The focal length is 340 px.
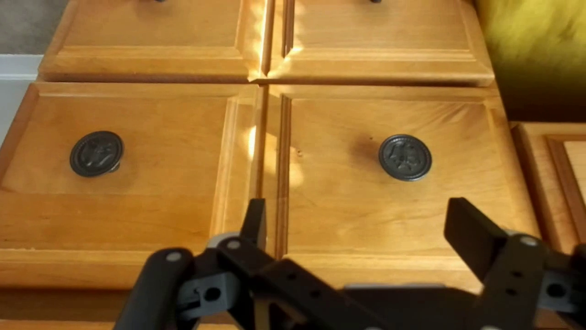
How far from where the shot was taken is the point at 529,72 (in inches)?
12.70

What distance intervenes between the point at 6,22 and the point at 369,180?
1.11m

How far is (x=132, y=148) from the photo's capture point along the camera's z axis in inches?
8.72

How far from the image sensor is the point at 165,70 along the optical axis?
0.854 feet

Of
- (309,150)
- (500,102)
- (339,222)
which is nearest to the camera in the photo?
(339,222)

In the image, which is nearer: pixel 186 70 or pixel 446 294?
pixel 446 294

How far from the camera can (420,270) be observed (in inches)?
7.43

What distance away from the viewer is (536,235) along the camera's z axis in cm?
20.2

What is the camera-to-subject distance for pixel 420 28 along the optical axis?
0.880 feet

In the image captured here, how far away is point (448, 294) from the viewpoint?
9.3 cm

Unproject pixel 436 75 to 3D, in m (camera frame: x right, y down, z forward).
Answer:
(0.108, -0.070, 0.257)

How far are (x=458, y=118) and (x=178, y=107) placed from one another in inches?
7.66

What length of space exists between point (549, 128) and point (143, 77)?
0.968 feet

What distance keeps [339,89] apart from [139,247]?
171 millimetres

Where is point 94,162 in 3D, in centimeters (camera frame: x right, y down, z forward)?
(-11.7, -0.3, 19.5)

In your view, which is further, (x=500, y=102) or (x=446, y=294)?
(x=500, y=102)

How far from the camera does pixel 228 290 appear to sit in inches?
4.55
